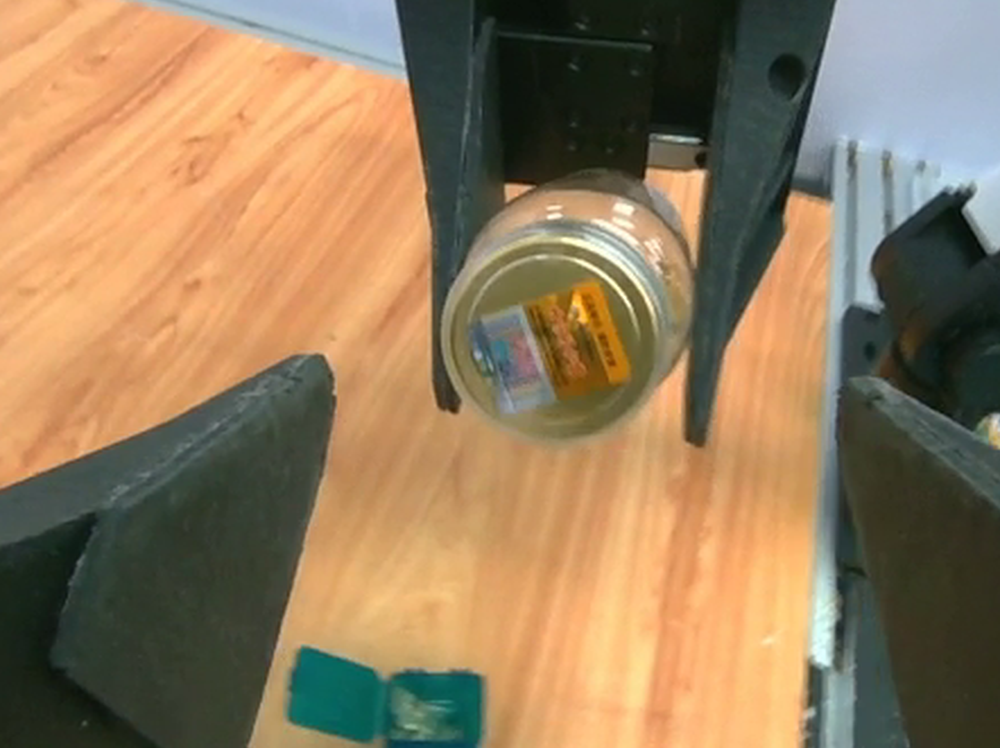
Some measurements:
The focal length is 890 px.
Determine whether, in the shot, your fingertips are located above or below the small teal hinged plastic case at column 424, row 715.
above
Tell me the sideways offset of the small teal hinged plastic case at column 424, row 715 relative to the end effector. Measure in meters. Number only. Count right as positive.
-0.063
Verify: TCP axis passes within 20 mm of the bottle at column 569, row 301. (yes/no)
yes
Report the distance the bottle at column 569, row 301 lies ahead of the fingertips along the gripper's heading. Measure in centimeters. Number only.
1.2
